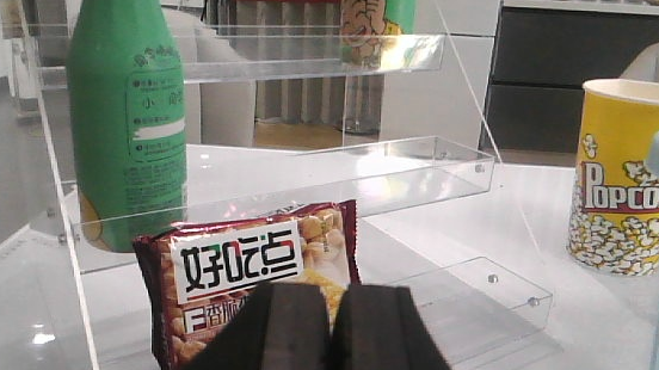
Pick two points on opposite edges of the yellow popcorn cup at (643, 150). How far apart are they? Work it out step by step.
Real span ~ 19.9 cm
Opposite edges: (630, 274), (651, 82)
Span in the image = sqrt((651 - 630)**2 + (274 - 82)**2) = 193 px
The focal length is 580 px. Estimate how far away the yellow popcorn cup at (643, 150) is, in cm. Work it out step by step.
Distance = focal length * real span / span in the image = 580 * 19.9 / 193 = 59.8 cm
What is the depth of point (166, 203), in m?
0.361
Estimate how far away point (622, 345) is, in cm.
47.4
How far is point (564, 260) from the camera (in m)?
0.615
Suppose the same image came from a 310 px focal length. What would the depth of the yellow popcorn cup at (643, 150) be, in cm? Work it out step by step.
Distance = focal length * real span / span in the image = 310 * 19.9 / 193 = 32.0 cm
